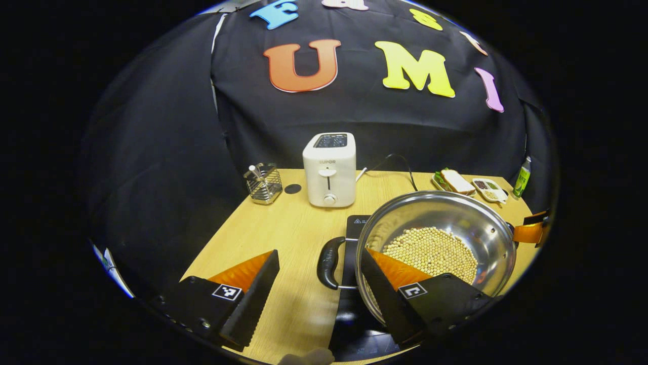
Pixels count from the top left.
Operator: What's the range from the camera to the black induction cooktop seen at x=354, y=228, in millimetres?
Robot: 291 millimetres.
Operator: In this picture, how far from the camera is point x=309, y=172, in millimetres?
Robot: 374 millimetres.
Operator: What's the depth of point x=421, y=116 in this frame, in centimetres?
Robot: 52.2 centimetres.
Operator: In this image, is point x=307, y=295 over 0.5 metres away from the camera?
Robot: No.
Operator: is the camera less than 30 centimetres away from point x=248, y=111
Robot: No.
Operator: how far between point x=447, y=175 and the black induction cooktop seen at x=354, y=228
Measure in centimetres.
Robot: 43.5 centimetres.
